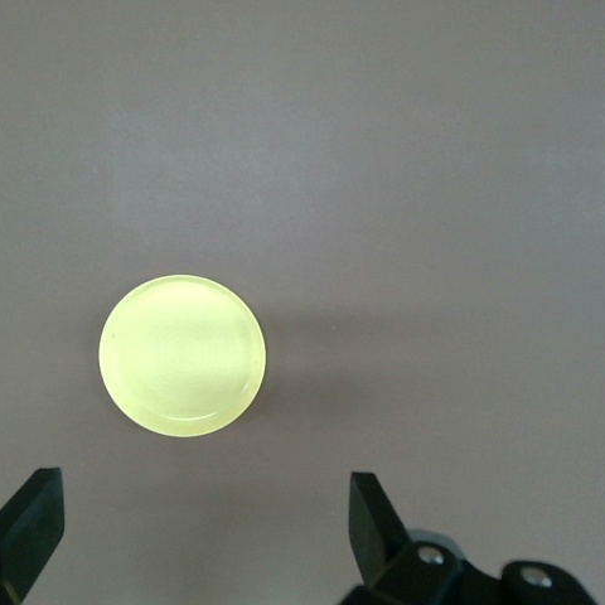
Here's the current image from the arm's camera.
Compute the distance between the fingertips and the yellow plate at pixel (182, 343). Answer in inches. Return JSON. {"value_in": 15.5}
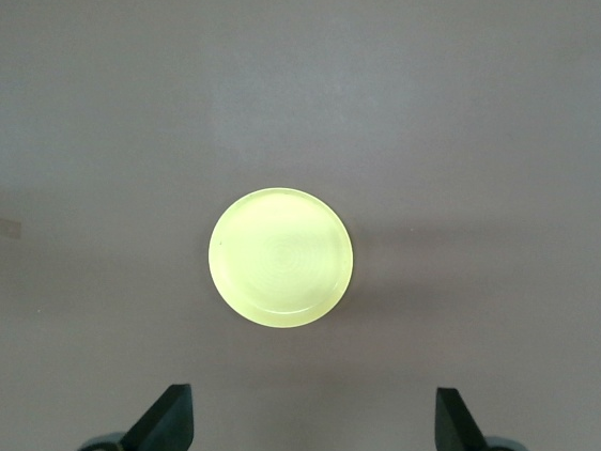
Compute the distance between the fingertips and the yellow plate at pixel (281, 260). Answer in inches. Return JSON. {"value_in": 15.4}
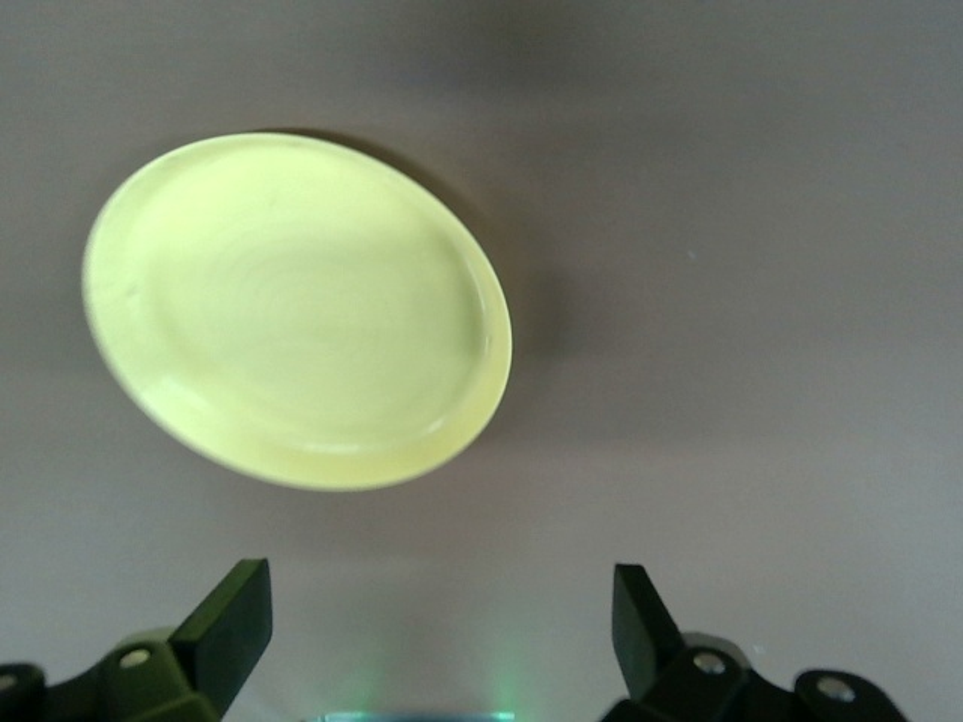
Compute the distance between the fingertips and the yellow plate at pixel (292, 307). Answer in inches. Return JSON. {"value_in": 6.2}
